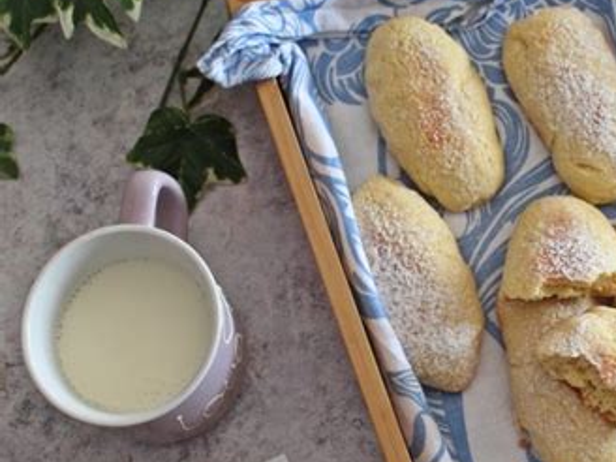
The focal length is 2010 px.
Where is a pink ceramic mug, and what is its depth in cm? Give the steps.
Position in the image: (128, 243)
Edge pixels: (130, 177), (160, 442)
Size in pixels = sqrt((160 - 130)^2 + (442 - 177)^2) = 267 px
Physical size ≈ 12.8 cm
Distance = focal length * physical size / size in pixels = 2010 * 12.8 / 267 = 96.4 cm
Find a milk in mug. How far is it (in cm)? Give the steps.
Position in the image: (134, 335)
Edge pixels: (74, 391), (194, 278)
Size in pixels = sqrt((194 - 74)^2 + (391 - 278)^2) = 165 px
Physical size ≈ 7.9 cm
Distance = focal length * physical size / size in pixels = 2010 * 7.9 / 165 = 96.2 cm
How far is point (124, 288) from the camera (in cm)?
97.3
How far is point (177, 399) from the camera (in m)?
0.94
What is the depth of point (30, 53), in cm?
107.7
